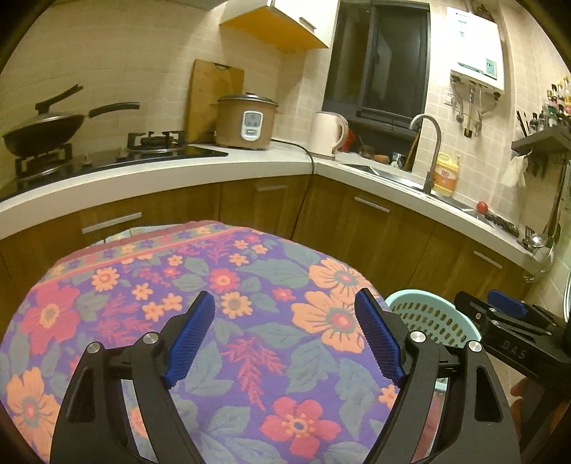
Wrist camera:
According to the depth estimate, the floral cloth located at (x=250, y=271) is 32.8 cm from the camera.
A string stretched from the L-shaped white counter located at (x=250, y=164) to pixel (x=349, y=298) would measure 45.8 cm.
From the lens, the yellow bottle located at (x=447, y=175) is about 91.0 cm away.
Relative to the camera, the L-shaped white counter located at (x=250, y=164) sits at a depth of 59.7 cm.
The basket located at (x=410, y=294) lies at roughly 42.7 cm from the camera.
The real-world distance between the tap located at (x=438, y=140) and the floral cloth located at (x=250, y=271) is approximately 109.5 cm.
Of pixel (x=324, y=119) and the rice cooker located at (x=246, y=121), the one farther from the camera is pixel (x=324, y=119).
